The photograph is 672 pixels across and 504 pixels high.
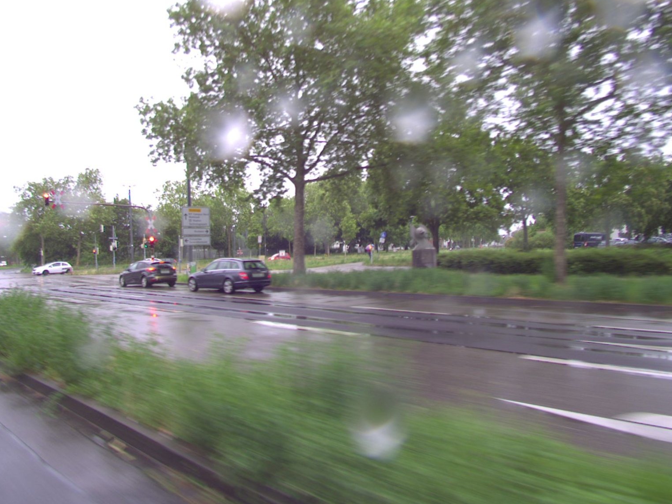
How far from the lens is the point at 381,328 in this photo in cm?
960

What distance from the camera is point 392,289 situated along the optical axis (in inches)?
660

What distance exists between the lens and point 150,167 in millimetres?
21957

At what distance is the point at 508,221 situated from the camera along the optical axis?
3788 cm

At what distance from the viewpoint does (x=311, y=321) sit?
1085 centimetres

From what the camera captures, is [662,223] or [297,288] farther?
[662,223]

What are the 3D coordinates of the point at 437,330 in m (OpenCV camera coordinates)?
(2.12, 1.60, 9.44)

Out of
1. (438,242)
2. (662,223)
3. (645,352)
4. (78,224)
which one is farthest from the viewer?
(78,224)

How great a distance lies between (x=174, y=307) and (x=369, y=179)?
1228cm

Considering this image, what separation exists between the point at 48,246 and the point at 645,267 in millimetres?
83539

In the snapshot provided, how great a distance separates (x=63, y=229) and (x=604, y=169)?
71268 millimetres

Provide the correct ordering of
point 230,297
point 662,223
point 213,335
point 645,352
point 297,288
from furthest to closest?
point 662,223 > point 213,335 > point 297,288 > point 230,297 > point 645,352

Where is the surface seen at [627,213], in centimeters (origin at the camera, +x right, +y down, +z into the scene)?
(2623, -336, 4199)

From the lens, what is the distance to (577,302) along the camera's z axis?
504 inches

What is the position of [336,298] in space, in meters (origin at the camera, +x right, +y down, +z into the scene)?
(-0.03, 1.82, 17.76)

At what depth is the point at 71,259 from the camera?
75.8 metres

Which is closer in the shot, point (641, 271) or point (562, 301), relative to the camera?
point (562, 301)

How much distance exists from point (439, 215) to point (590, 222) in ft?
56.4

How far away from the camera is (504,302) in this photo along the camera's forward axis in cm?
1388

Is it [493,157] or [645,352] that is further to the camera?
[493,157]

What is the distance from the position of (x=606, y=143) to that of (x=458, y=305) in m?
8.52

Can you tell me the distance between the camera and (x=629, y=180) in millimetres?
14832

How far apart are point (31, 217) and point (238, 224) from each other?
31188 mm
